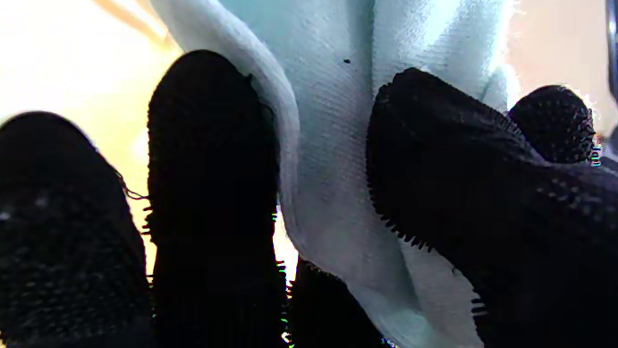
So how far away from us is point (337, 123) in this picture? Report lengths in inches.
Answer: about 3.6 in
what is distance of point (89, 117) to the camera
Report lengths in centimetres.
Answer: about 47.3 cm
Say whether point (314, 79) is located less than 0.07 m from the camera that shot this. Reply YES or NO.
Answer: NO
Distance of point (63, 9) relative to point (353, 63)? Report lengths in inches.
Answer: about 18.3 in
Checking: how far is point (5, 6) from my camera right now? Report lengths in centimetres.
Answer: about 45.0 cm
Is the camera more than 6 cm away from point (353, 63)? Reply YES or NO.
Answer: YES
